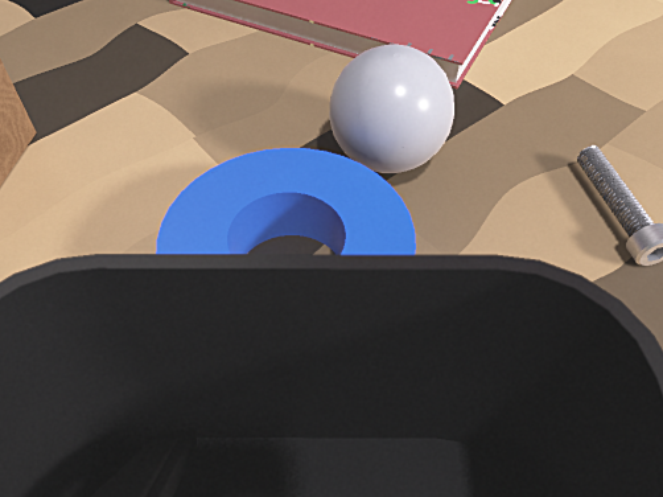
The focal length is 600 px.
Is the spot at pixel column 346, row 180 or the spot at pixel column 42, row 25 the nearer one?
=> the spot at pixel column 346, row 180
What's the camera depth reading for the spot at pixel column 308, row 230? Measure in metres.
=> 0.185 metres
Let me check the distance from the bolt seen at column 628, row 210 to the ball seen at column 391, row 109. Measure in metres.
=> 0.078 metres
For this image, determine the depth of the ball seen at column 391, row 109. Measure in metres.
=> 0.175 metres
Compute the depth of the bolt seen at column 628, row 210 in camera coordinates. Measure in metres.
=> 0.183 metres
